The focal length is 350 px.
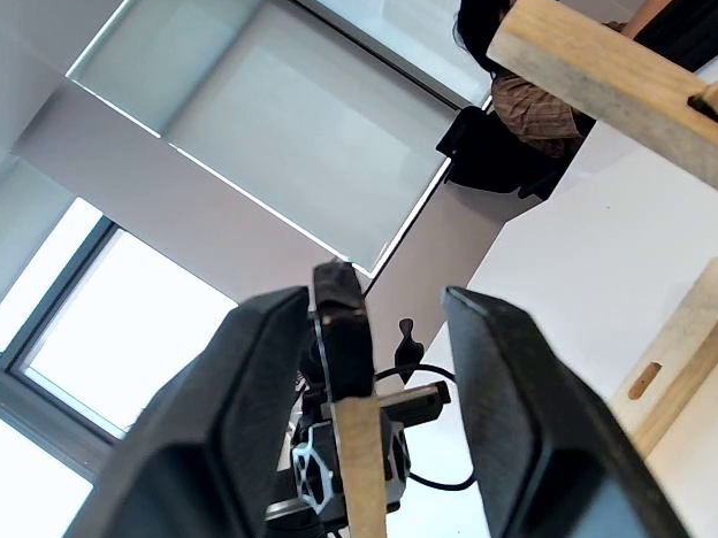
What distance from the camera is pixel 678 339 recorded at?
0.231m

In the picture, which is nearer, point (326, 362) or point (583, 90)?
point (326, 362)

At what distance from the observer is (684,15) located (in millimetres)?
484

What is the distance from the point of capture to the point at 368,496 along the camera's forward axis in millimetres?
103

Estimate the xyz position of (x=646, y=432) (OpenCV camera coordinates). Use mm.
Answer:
(189, 108, 221)

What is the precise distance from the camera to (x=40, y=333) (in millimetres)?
1718

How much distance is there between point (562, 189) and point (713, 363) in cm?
56.5

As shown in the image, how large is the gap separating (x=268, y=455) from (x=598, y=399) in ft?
0.206

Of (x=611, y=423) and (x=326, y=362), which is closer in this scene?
(x=611, y=423)

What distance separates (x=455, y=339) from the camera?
92 mm

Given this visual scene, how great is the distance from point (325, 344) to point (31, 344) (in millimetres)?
2298

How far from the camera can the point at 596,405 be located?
0.058 metres

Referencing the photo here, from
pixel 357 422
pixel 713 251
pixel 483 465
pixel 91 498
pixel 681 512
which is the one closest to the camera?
pixel 91 498

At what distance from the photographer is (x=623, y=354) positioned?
298mm

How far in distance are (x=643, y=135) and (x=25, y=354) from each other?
7.803 feet

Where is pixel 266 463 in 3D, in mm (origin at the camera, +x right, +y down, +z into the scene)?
(-18, 39, 68)

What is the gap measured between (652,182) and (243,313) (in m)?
0.525

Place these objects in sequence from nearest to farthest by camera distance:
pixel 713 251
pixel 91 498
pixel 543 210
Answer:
1. pixel 91 498
2. pixel 713 251
3. pixel 543 210

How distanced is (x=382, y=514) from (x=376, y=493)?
0.011 metres

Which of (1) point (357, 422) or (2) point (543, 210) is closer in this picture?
(1) point (357, 422)

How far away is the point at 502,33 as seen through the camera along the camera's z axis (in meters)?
0.163

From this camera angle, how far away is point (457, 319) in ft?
0.294

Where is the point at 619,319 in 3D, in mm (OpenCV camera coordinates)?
(249, 48, 328)
